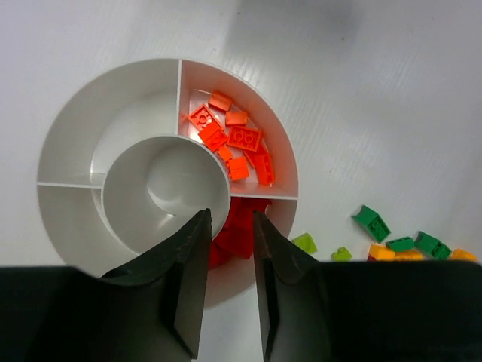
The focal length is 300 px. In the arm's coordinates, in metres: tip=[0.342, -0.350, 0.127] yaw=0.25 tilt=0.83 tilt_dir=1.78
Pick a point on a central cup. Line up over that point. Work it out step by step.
Central cup: pixel (166, 177)
Spot straight below the gripper: (229, 204)
Error right in the image ≈ -0.045 m
Error up in the image ≈ 0.020 m
Image right, in the arm's axes = (cos(yaw), sin(yaw)) = (cos(0.25), sin(0.25)) = (0.969, 0.247)
Image up, in the arm's axes = (-sin(yaw), cos(yaw)) = (-0.247, 0.969)
Move = error right · image right + error up · image up = -0.045 · (0.969, 0.247) + 0.020 · (-0.247, 0.969) = (-0.049, 0.008) m
Target = tip + move = (0.342, -0.350) + (-0.049, 0.008) = (0.293, -0.342) m
Distance to move = √((-0.049)² + 0.008²) = 0.050 m
Lined up before moving (within 0.02 m)? 0.050 ≥ 0.02, so no
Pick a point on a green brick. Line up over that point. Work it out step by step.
Green brick: pixel (370, 222)
Spot straight below the gripper: (229, 204)
Error right in the image ≈ 0.125 m
Error up in the image ≈ -0.024 m
Image right, in the arm's axes = (cos(yaw), sin(yaw)) = (cos(0.25), sin(0.25)) = (0.969, 0.247)
Image up, in the arm's axes = (-sin(yaw), cos(yaw)) = (-0.247, 0.969)
Move = error right · image right + error up · image up = 0.125 · (0.969, 0.247) + (-0.024) · (-0.247, 0.969) = (0.127, 0.008) m
Target = tip + move = (0.342, -0.350) + (0.127, 0.008) = (0.469, -0.342) m
Distance to move = √(0.127² + 0.008²) = 0.127 m
Lined up before moving (within 0.02 m)? 0.127 ≥ 0.02, so no
